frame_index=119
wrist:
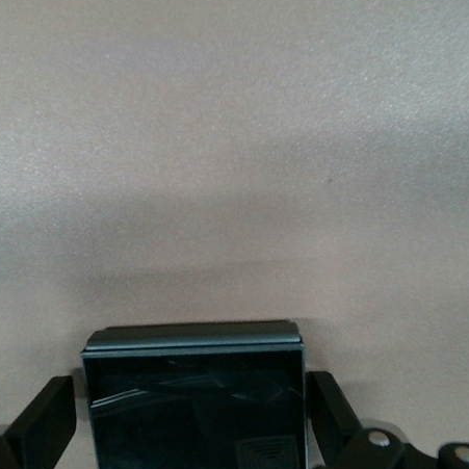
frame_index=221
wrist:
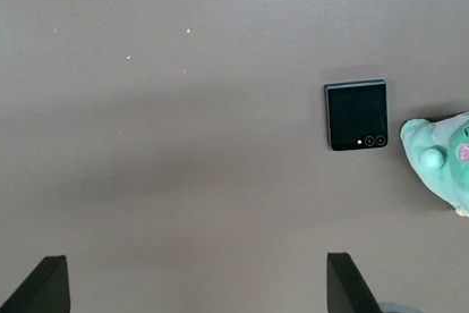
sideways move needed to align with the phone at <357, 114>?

right: 17.5 cm

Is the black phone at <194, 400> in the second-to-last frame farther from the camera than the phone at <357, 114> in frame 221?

no

